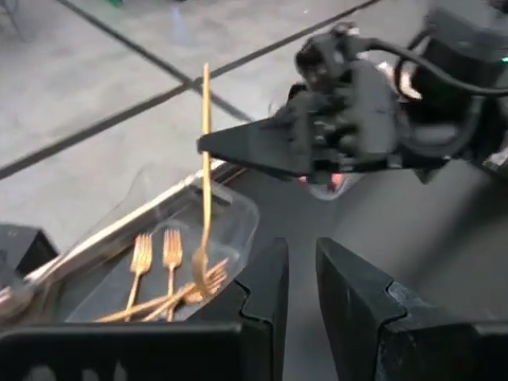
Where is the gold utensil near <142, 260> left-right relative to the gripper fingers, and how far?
7.2 inches left.
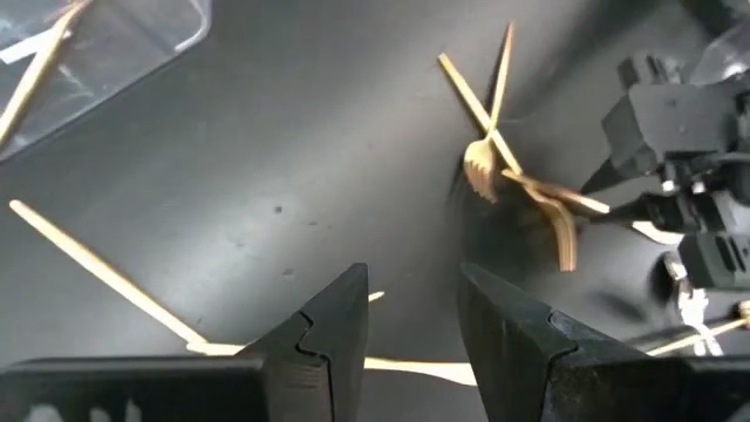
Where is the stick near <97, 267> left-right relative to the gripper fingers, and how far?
7.0 inches left.
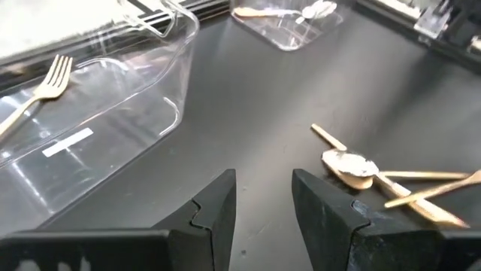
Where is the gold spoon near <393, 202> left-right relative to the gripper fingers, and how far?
5.7 inches right.
